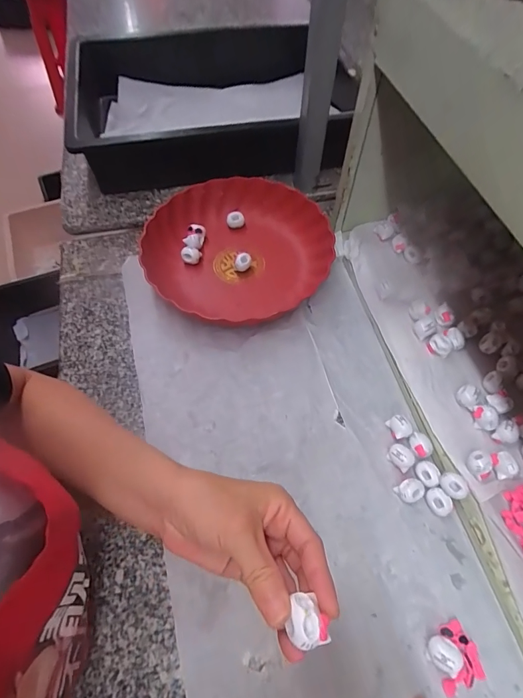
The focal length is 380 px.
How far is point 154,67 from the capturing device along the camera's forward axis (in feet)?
2.309

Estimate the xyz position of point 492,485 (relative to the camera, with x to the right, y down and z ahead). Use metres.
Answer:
(0.220, 0.130, 0.361)

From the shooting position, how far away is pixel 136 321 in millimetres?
488

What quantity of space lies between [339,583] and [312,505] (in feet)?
0.226

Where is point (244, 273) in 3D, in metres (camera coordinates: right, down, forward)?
(-0.024, -0.104, 0.523)

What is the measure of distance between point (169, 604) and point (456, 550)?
267 millimetres

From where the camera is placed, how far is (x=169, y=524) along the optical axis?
25.1 centimetres

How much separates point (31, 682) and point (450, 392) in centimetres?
42.7

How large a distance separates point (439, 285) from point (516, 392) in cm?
15.7

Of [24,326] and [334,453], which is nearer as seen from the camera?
[334,453]

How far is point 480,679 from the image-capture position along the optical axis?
0.306 meters

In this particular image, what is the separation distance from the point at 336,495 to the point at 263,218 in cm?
40.5

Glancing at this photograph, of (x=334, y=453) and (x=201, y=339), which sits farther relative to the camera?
(x=201, y=339)

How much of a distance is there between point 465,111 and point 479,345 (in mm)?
266

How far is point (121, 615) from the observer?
327 millimetres

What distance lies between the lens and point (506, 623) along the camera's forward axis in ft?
1.071

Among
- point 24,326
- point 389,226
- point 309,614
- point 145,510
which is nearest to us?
point 309,614

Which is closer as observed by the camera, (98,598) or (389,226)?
(98,598)

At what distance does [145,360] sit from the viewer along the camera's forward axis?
458mm

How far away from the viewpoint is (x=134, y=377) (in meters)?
0.444

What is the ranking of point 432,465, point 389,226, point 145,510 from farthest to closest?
point 389,226, point 432,465, point 145,510

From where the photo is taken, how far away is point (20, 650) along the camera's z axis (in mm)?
193

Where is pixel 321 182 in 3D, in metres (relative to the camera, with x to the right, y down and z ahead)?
(0.096, -0.267, 0.613)
